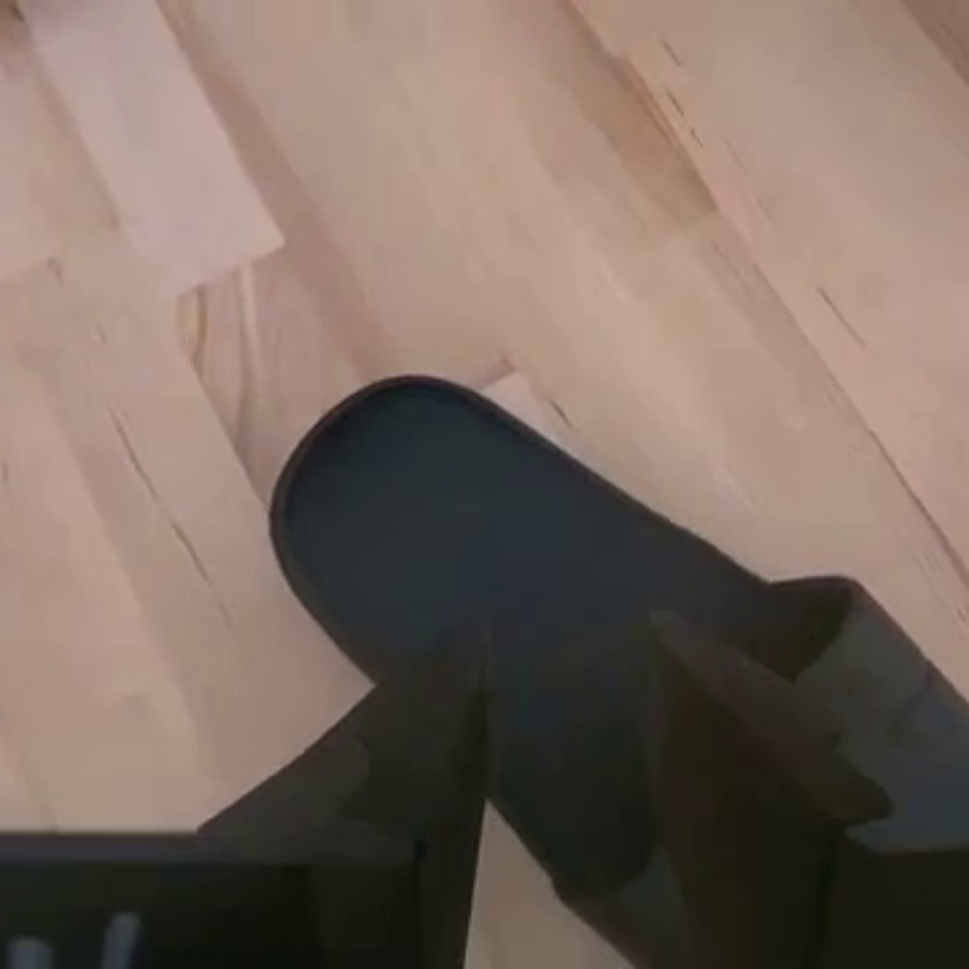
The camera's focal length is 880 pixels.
Input: fingertips to the footbed seen at (445, 512) under 8 cm? (Y/N)
Output: N
Input: fingertips to the strap seen at (903, 725) under 9 cm? (Y/N)
Output: N
